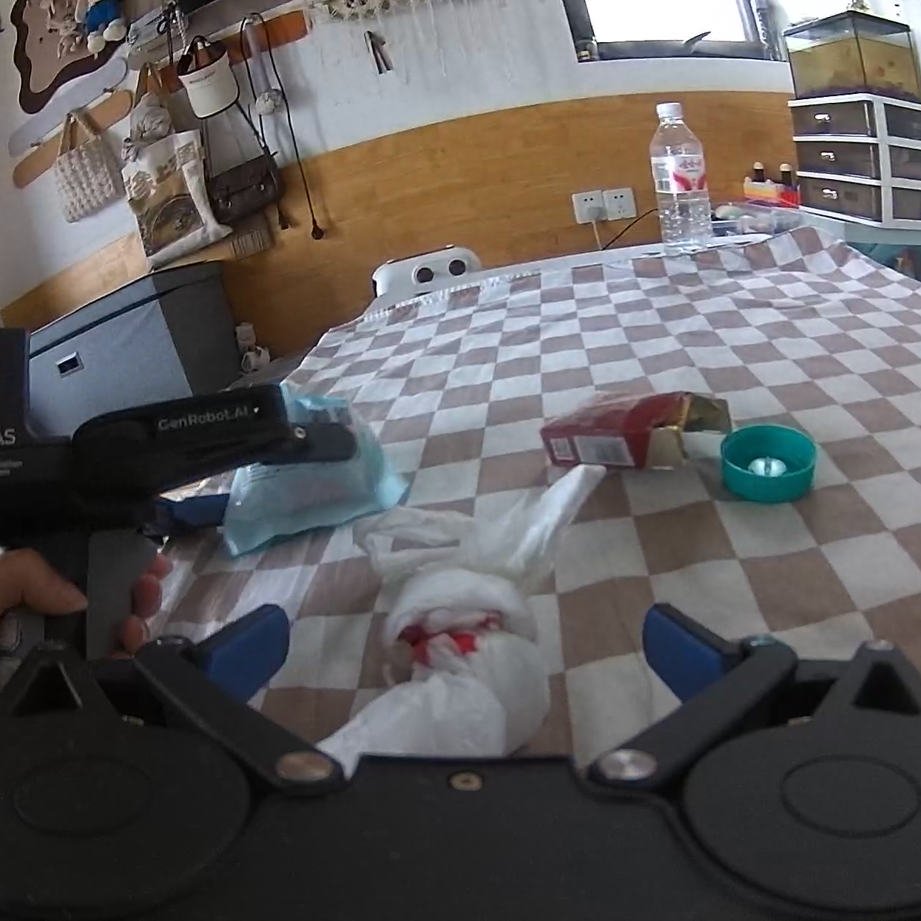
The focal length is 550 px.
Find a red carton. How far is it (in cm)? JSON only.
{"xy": [616, 428], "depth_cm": 25.7}
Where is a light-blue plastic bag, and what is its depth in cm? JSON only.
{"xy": [271, 501], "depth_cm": 29.4}
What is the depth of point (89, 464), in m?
0.167
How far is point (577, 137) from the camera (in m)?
1.282
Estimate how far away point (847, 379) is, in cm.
31.9
